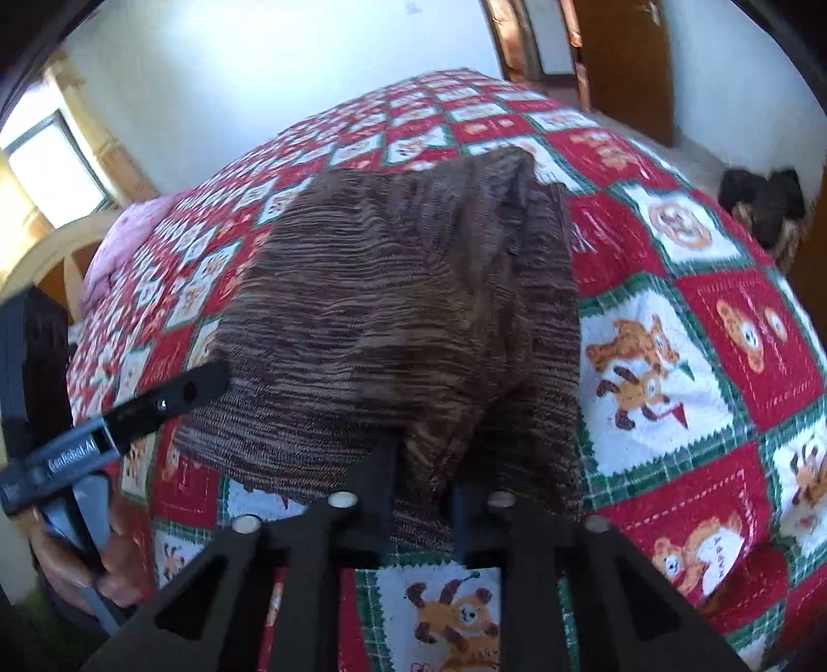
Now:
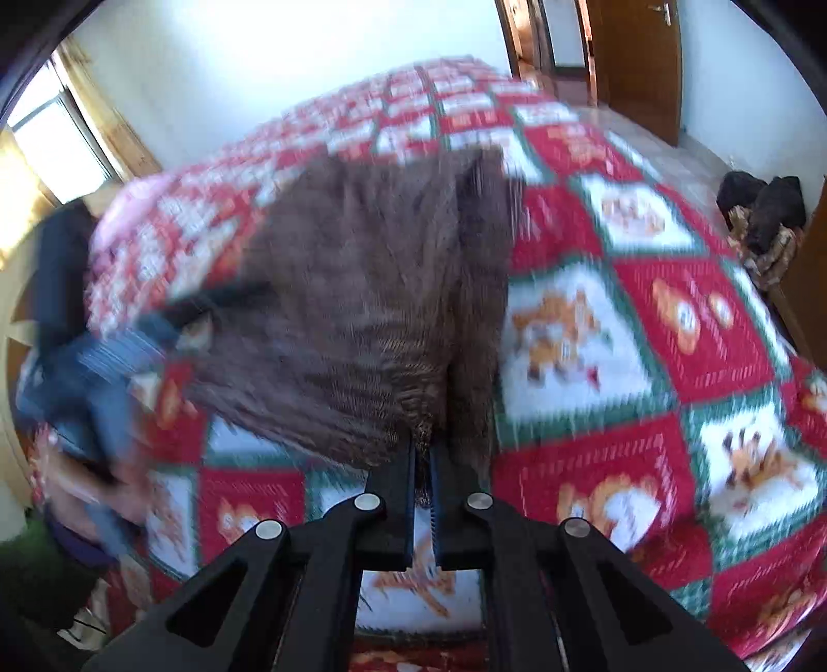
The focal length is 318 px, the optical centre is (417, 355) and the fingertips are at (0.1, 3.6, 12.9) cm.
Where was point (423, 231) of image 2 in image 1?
[464, 244]
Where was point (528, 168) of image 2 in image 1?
[563, 177]
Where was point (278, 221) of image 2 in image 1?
[286, 241]
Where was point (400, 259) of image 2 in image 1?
[440, 276]
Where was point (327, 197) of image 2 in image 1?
[341, 213]
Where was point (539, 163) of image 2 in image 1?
[572, 170]
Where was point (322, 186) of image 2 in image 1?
[334, 201]
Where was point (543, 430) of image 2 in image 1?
[636, 479]
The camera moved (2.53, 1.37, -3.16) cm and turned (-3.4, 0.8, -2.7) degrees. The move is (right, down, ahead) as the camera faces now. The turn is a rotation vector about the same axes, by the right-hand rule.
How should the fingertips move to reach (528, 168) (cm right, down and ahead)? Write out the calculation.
Same point in image 1: (563, 177)
Lens distortion: too large to triangulate
Depth by eye ≈ 23.5 cm
Right of the camera ≈ 9.9 cm
Down from the camera ≈ -16.6 cm
From the fingertips = (right, down, depth) - fingertips = (9.9, -16.6, 23.5) - (0.1, 3.6, 12.9) = (9.8, -20.2, 10.6) cm
Would closing now pinch that exact spot? no
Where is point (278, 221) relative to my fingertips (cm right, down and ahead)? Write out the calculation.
Same point in image 1: (286, 241)
Lens distortion: too large to triangulate
Depth by eye ≈ 23.8 cm
Right of the camera ≈ -12.0 cm
Down from the camera ≈ -11.5 cm
From the fingertips = (right, down, depth) - fingertips = (-12.0, -11.5, 23.8) - (0.1, 3.6, 12.9) = (-12.1, -15.1, 10.9) cm
Would closing now pinch that exact spot? no
